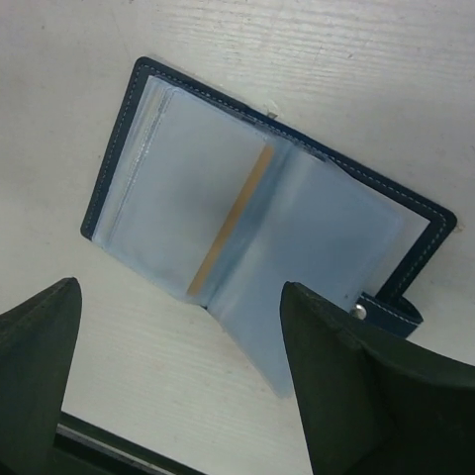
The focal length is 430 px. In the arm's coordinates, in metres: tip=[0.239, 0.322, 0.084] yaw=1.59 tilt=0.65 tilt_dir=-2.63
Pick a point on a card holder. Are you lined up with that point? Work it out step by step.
Card holder: at (233, 210)
Going straight down, the gripper lands at: (225, 237)
Gap right in the picture ≈ 0.003 m
Gap up in the picture ≈ 0.014 m
Picture right, in the arm's axes = (cos(yaw), sin(yaw)) = (cos(1.59), sin(1.59)) = (-0.019, 1.000)
Picture up, in the arm's axes = (-sin(yaw), cos(yaw)) = (-1.000, -0.019)
Move = gap right × picture right + gap up × picture up = 0.003 × (-0.019, 1.000) + 0.014 × (-1.000, -0.019) = (-0.014, 0.003) m
Target = tip + move = (0.239, 0.322) + (-0.014, 0.003) = (0.225, 0.325) m
Length of the move = √((-0.014)² + 0.003²) = 0.014 m
Lined up (within 0.02 m)? 0.014 < 0.02, so yes
